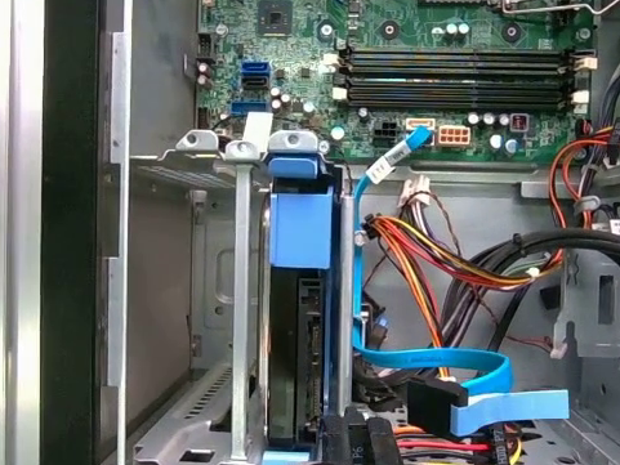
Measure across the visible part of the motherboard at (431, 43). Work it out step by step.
Actual size ~ 24.4 cm
Opposite edges: (199, 43), (592, 43)
Size in the image = 592 - 199 = 393 px
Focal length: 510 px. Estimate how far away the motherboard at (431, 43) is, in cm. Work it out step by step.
Depth = focal length * actual size / size in the image = 510 * 24.4 / 393 = 31.7 cm
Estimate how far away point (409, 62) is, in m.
0.313
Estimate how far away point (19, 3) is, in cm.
34.4
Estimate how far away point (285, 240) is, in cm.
18.2
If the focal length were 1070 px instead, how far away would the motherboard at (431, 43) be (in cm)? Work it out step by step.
Depth = focal length * actual size / size in the image = 1070 * 24.4 / 393 = 66.4 cm
